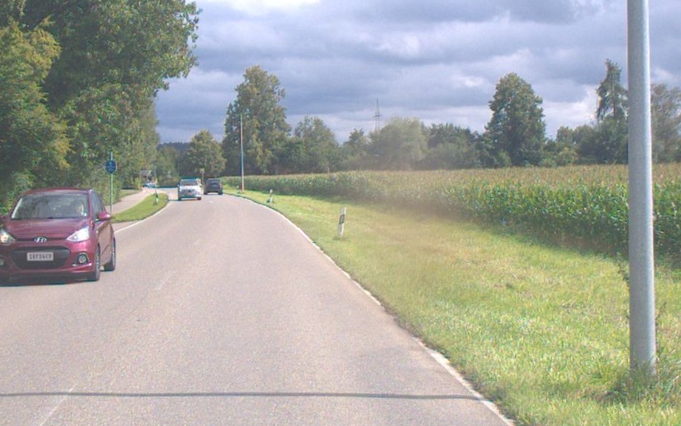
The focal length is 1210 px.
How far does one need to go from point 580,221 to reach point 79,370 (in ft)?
81.5

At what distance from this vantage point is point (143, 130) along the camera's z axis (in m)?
64.0

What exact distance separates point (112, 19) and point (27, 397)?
47.7 metres

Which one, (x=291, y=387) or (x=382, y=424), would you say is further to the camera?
(x=291, y=387)

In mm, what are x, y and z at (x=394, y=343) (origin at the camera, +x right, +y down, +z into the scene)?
(518, 1208, 11858)

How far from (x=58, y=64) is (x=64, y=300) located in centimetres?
4178

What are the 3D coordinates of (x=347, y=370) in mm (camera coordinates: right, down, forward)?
(53, 1235, 9990)

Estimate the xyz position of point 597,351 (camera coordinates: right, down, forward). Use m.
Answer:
(2.40, 1.23, 11.55)

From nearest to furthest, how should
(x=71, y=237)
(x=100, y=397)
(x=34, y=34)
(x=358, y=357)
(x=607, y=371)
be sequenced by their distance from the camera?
(x=100, y=397) → (x=607, y=371) → (x=358, y=357) → (x=71, y=237) → (x=34, y=34)

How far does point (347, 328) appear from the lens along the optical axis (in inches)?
516

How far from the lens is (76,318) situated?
46.0 ft

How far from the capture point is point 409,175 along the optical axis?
72.8 meters

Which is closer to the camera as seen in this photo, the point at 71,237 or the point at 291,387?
the point at 291,387

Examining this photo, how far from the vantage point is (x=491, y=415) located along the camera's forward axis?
824 centimetres

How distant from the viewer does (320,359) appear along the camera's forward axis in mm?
10623

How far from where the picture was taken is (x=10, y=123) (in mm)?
47455

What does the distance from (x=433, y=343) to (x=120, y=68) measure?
49.9 m

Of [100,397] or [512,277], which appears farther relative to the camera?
[512,277]

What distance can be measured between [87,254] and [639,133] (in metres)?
12.6

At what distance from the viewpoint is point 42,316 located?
46.6ft

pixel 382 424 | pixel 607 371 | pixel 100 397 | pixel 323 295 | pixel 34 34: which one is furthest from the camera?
pixel 34 34

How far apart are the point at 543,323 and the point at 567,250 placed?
15.6 metres

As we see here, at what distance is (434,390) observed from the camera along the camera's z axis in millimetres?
9221
